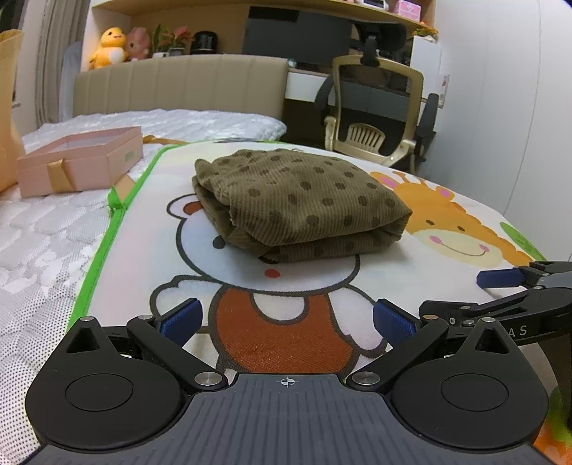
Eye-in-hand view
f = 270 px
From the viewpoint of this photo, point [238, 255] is 21.9 cm away.
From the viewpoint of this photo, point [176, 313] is 10.6 cm away.
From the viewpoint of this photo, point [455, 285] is 22.1 cm away.
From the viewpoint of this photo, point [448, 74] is 108.5 cm away.
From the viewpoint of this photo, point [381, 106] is 121.1 cm away.
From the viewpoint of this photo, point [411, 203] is 38.5 cm away.
